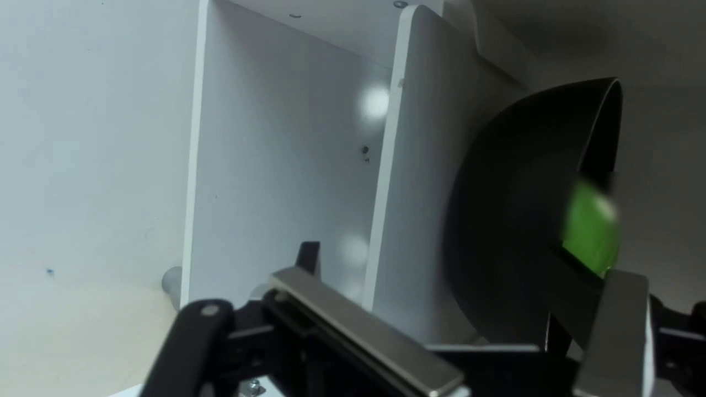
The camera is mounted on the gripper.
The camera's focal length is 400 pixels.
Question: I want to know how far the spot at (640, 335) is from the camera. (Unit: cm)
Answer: Estimated at 9 cm.

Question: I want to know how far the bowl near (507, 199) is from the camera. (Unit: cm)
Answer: Estimated at 19 cm.

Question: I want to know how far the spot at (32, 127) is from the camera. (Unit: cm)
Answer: Estimated at 24 cm.

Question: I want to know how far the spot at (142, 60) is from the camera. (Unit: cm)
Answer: Estimated at 28 cm.

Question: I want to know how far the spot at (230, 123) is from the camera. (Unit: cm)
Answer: Estimated at 27 cm.

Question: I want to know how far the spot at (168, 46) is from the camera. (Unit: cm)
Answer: Estimated at 30 cm.

